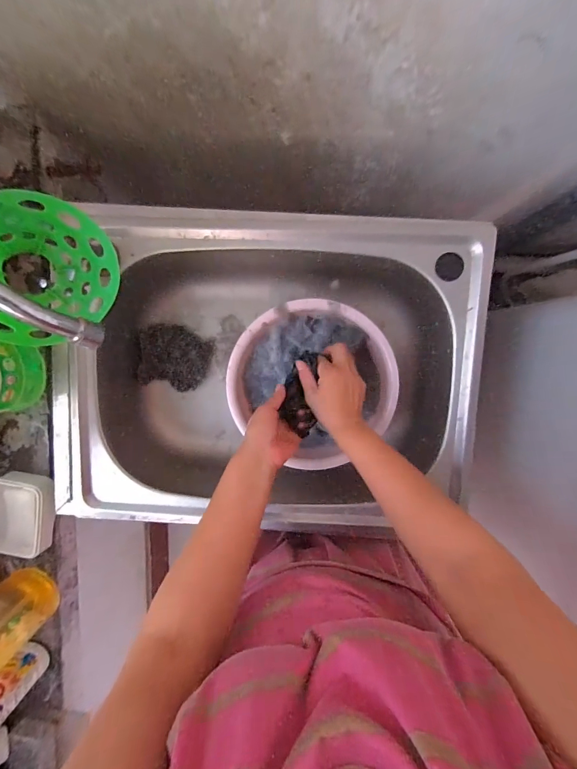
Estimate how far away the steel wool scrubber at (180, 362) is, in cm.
64.1
